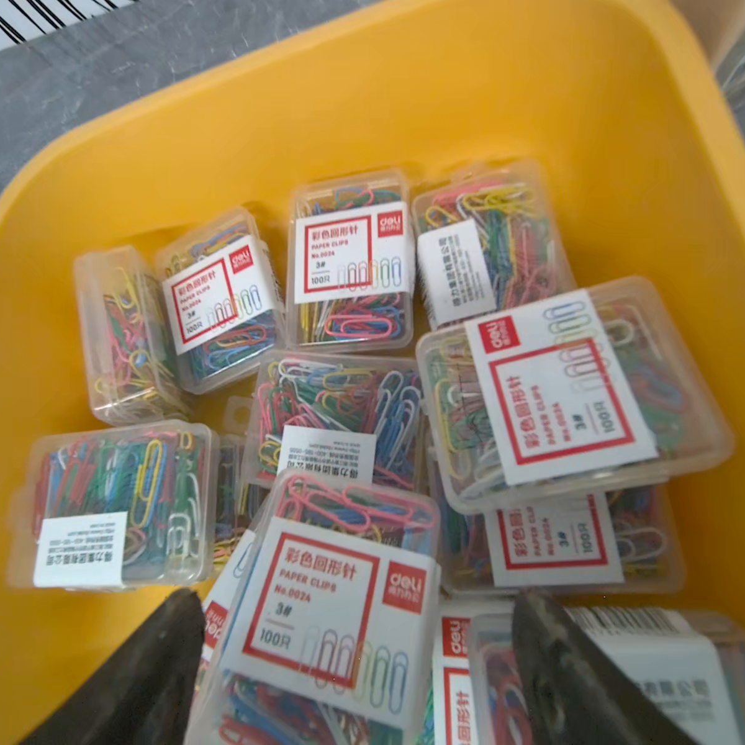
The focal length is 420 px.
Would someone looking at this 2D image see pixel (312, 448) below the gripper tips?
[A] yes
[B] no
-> [B]
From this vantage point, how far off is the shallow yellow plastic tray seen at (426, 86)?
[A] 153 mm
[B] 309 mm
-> [A]
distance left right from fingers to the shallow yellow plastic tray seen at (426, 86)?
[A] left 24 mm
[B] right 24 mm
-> [B]
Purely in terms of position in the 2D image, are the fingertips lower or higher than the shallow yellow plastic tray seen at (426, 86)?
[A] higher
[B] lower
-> [B]
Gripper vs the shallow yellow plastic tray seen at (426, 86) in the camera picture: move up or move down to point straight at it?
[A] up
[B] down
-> [A]
